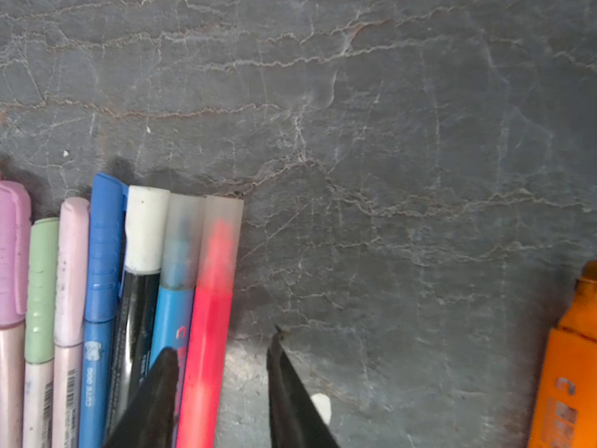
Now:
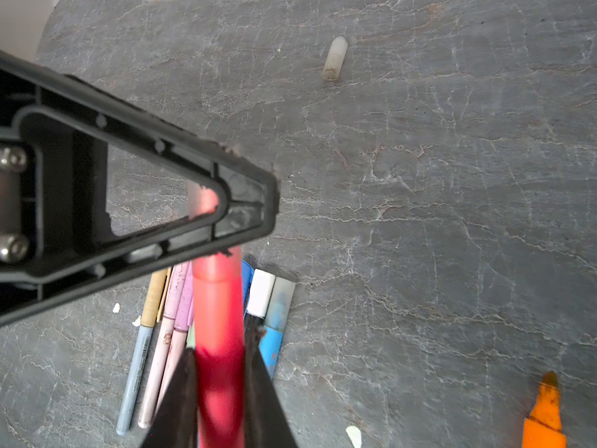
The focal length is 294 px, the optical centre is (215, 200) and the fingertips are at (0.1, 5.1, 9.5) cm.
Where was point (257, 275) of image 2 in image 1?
[134, 198]
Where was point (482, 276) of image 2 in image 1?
[506, 130]
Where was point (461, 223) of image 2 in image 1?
[481, 40]
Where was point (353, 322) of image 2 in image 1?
[309, 243]
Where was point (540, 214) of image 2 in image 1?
out of view
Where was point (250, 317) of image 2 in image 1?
[133, 278]
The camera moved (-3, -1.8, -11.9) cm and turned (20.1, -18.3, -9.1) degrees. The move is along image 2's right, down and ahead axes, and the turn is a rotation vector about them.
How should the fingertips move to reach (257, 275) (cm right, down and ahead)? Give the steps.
Match in image 1: (134, 198)
Lens distortion: small
With the camera's turn undone = (134, 198) rotated by (-20.1, 18.3, 9.1) degrees = (222, 298)
Disparity in x = 222 - 257 = -35 px
Pixels from centre = 222 - 215 = 7 px
Depth = (focal length * move right - pixels from centre * move ahead) / disparity = (294 * (-3) - 7 * (-11.9)) / (-35) = (-882 - (-83.3)) / (-35) = -798.7 / (-35) = 22.8 cm
Right of the camera ≈ 3.3 cm
Down from the camera ≈ 5.4 cm
From the fingertips = (right, down, depth) - fingertips = (3.3, 5.4, 22.8) - (0.1, 5.1, 9.5) = (3.2, 0.3, 13.3) cm
Would closing now pinch that exact spot? no
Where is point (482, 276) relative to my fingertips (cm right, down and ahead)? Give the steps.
Match in image 1: (506, 130)
Lens distortion: small
With the camera's turn undone = (506, 130) rotated by (-20.1, 18.3, 9.1) degrees = (798, 310)
Disparity in x = 798 - 482 = 316 px
Pixels from centre = 798 - 215 = 583 px
Depth = (focal length * move right - pixels from centre * move ahead) / disparity = (294 * (-3) - 583 * (-11.9)) / 316 = (-882 - (-6937.7)) / 316 = 6055.7 / 316 = 19.2 cm
Right of the camera ≈ 17.5 cm
Down from the camera ≈ 4.7 cm
From the fingertips = (right, down, depth) - fingertips = (17.5, 4.7, 19.2) - (0.1, 5.1, 9.5) = (17.4, -0.4, 9.7) cm
Would closing now pinch that exact spot? no
